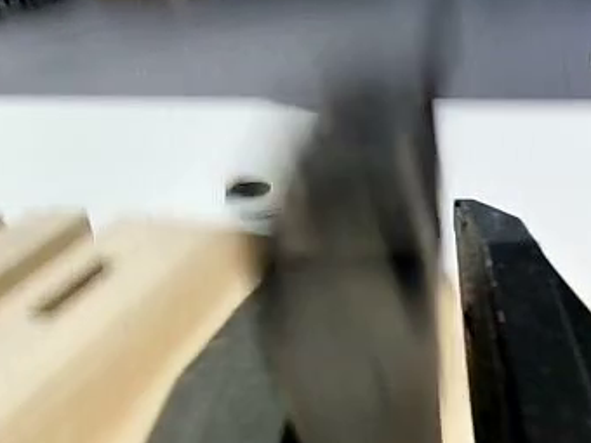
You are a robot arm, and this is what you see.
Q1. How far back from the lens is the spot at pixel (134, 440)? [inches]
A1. 6.4 in

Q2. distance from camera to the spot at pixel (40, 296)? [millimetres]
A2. 237 mm

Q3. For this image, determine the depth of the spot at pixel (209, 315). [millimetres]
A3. 202 mm

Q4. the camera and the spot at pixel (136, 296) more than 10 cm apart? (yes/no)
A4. yes

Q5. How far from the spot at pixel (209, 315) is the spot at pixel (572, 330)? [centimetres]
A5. 15.6 cm

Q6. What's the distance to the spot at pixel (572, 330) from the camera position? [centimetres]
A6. 6.1 cm

